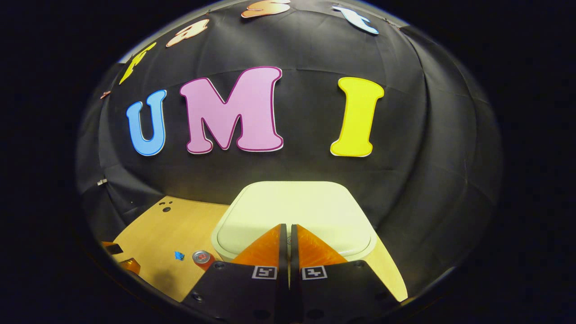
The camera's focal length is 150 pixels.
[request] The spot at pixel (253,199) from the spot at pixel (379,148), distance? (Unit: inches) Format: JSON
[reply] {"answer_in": 18.8}
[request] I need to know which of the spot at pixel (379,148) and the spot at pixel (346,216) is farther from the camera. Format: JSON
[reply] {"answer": "spot at pixel (379,148)"}
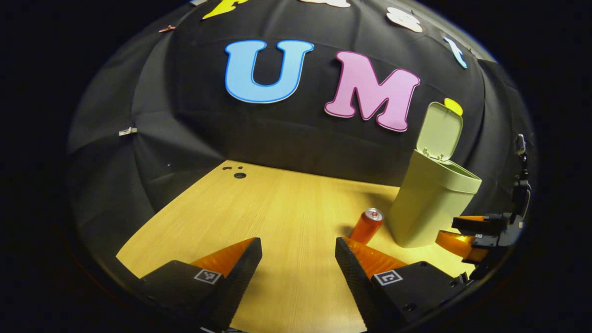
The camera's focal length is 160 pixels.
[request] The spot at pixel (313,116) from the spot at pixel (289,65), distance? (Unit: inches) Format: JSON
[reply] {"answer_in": 9.4}
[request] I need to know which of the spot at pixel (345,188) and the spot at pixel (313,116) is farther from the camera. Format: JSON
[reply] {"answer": "spot at pixel (345,188)"}
